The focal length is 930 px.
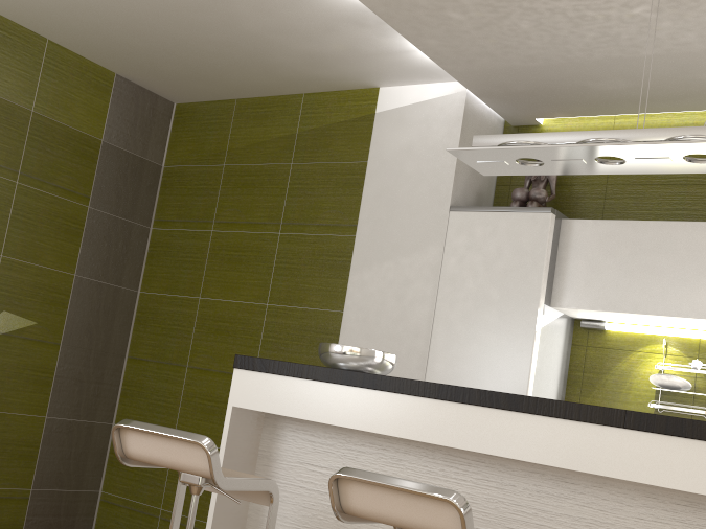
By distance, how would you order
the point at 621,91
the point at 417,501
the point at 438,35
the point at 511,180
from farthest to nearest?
1. the point at 511,180
2. the point at 621,91
3. the point at 438,35
4. the point at 417,501

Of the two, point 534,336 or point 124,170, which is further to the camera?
point 124,170

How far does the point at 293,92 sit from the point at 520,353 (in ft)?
6.89

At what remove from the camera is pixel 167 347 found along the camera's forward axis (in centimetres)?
556

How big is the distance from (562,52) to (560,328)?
1329 millimetres

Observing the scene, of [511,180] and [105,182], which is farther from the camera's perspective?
[105,182]

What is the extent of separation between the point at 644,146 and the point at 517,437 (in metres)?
1.02

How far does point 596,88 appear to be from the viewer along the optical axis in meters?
4.45

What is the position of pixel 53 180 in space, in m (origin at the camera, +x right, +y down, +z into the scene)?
(-1.71, -0.48, 5.20)

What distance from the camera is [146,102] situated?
19.0 feet

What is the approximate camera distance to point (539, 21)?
383 cm

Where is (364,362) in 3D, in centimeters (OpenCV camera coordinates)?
(4, 37, 348)

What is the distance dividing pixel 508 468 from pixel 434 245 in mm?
1827

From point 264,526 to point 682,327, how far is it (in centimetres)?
220

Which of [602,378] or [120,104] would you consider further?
[120,104]

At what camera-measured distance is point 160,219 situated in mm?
5839

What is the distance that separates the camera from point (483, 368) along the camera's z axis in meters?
4.44

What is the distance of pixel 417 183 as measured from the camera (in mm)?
4861

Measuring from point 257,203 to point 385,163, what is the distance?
86 centimetres

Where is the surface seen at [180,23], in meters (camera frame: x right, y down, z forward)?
(-0.87, -1.21, 4.62)

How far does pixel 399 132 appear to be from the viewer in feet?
16.4

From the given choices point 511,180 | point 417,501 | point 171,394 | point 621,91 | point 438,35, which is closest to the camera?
point 417,501

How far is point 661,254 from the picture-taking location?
4.25 metres
